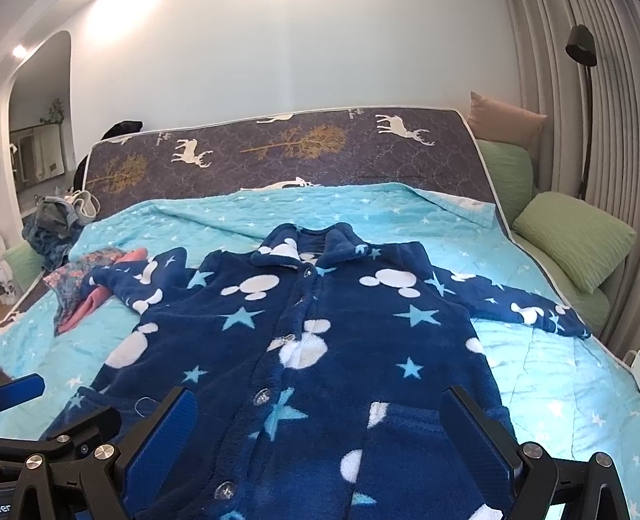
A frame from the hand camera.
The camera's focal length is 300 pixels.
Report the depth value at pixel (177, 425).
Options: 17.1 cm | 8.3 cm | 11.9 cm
8.3 cm
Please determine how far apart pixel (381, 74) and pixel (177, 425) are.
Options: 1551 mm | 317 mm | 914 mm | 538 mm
1551 mm
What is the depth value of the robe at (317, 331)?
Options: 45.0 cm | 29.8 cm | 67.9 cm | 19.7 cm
29.8 cm
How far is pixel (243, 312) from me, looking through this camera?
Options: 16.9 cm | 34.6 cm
34.6 cm
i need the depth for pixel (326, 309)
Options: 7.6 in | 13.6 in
13.6 in
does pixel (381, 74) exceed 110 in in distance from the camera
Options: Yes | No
No
